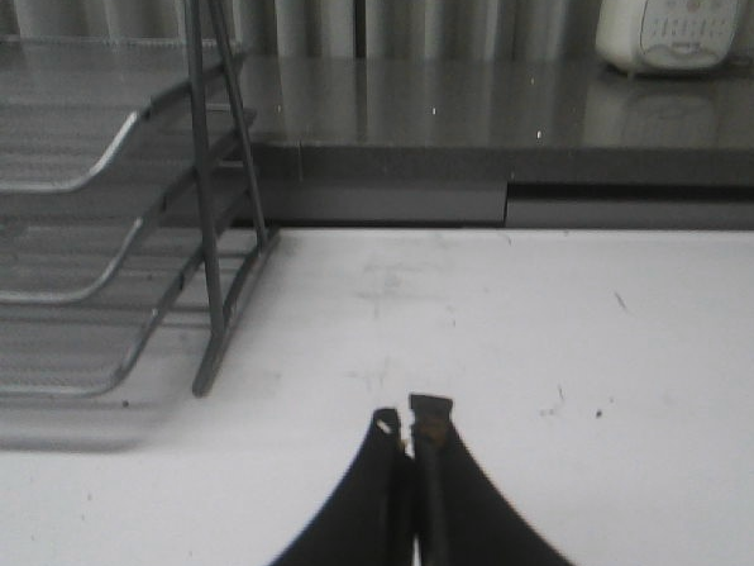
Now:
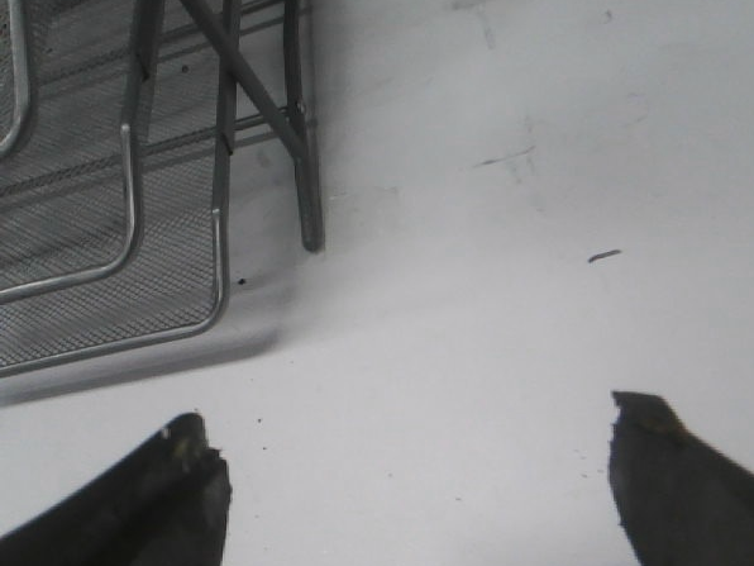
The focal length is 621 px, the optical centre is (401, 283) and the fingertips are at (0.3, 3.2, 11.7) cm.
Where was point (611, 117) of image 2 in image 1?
[441, 370]
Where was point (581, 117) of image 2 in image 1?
[422, 365]
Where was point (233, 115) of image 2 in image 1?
[182, 292]
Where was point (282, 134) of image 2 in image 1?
[214, 313]
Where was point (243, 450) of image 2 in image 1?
[63, 515]
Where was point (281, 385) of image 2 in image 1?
[123, 476]
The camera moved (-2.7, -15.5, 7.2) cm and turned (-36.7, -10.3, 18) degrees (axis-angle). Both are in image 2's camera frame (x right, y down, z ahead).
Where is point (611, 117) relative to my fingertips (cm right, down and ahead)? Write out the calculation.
In image 1: (441, 370)
Lens distortion: small
With the camera's turn undone = (441, 370) rotated by (36.7, 10.3, -18) degrees = (530, -97)
Parallax in y = -97 - 117 = -214 px
Pixels from centre = -97 - 283 = -380 px
Depth = (focal length * move down - pixels from centre * move ahead) / parallax = (621 * (-15.5) - (-380) * 7.2) / (-214) = (-9625.5 - (-2736)) / (-214) = -6889.5 / (-214) = 32.2 cm
Right of the camera = (x - centre x) * depth / focal length = (611 - 401) * 32.2 / 621 = 10.9 cm
Down from the camera = (y - centre y) * depth / focal length = (117 - 283) * 32.2 / 621 = -8.6 cm
Offset = (right, down, depth) - fingertips = (10.9, -8.6, 32.2) - (0.3, 3.2, 11.7) = (10.6, -11.8, 20.5) cm
Between the fingers? no
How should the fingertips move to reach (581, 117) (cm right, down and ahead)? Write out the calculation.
In image 1: (422, 365)
Lens distortion: small
With the camera's turn undone = (422, 365) rotated by (36.7, 10.3, -18) degrees = (506, -95)
Parallax in y = -95 - 117 = -212 px
Pixels from centre = -95 - 283 = -378 px
Depth = (focal length * move down - pixels from centre * move ahead) / parallax = (621 * (-15.5) - (-378) * 7.2) / (-212) = (-9625.5 - (-2721.6)) / (-212) = -6903.9 / (-212) = 32.6 cm
Right of the camera = (x - centre x) * depth / focal length = (581 - 401) * 32.6 / 621 = 9.4 cm
Down from the camera = (y - centre y) * depth / focal length = (117 - 283) * 32.6 / 621 = -8.7 cm
Offset = (right, down, depth) - fingertips = (9.4, -8.7, 32.6) - (0.3, 3.2, 11.7) = (9.1, -11.9, 20.9) cm
Between the fingers? no
